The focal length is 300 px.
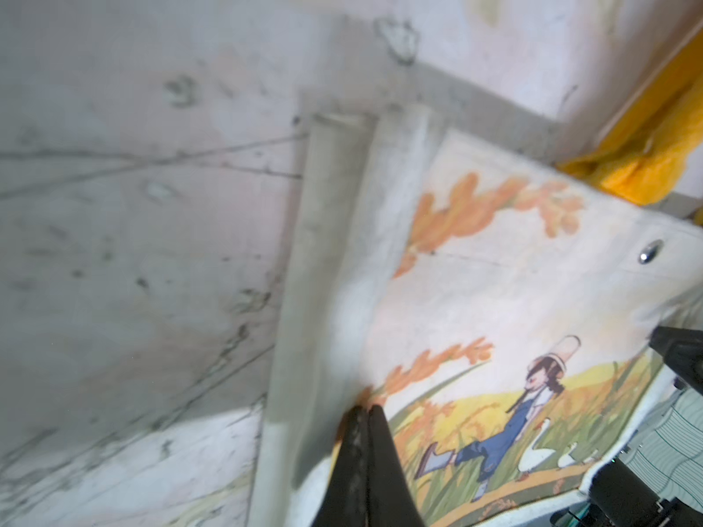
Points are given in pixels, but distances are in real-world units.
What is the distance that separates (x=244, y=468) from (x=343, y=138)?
104 millimetres

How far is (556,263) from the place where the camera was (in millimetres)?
91

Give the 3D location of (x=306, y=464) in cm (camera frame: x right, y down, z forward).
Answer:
(-1.4, 6.1, 9.8)

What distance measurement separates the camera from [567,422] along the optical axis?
205mm

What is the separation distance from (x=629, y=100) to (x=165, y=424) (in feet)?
0.530

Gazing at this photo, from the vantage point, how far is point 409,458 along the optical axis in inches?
5.32

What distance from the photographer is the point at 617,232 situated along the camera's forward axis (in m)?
0.092

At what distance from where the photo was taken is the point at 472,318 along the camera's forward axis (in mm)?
98

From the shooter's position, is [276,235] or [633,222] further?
[633,222]

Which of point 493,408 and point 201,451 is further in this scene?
point 493,408

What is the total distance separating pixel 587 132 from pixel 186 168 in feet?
0.355

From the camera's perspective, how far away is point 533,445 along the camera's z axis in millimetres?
202

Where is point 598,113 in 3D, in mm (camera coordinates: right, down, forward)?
(75, -42, 84)

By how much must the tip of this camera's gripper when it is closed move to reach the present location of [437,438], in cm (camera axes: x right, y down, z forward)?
(3.5, 2.9, 4.2)

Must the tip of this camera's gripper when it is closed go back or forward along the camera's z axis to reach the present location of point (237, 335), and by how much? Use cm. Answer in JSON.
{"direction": "back", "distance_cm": 1.9}

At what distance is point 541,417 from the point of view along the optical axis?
0.600 ft

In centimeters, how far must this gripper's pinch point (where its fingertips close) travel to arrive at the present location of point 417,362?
2.5

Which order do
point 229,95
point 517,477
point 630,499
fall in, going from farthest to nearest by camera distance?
point 630,499
point 517,477
point 229,95

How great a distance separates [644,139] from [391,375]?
3.78 inches

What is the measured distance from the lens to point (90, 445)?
0.076 meters

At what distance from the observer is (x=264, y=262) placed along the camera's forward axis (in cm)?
7.0

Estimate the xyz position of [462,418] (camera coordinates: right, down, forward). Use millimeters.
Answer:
(53, 69, 139)

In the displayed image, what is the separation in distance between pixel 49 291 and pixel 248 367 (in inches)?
1.70

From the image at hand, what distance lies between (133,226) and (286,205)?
0.091ft

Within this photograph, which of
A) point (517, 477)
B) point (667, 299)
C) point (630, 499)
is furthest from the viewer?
point (630, 499)

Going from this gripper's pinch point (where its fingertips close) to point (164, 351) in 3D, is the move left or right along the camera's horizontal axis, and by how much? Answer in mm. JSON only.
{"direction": "left", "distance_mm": 48}
